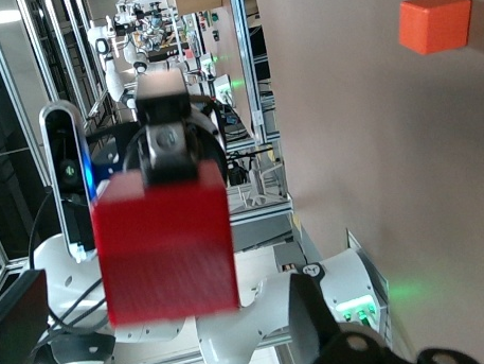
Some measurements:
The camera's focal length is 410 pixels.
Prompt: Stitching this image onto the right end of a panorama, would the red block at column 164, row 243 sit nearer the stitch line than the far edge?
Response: yes

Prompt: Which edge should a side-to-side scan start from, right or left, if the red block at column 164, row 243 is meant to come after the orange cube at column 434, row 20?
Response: right

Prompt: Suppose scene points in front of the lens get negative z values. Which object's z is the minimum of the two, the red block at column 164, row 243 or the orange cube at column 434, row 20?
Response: the orange cube

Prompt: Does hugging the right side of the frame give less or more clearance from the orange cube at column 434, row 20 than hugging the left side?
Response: less

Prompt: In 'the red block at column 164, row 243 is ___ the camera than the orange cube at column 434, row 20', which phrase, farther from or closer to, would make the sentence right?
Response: closer to

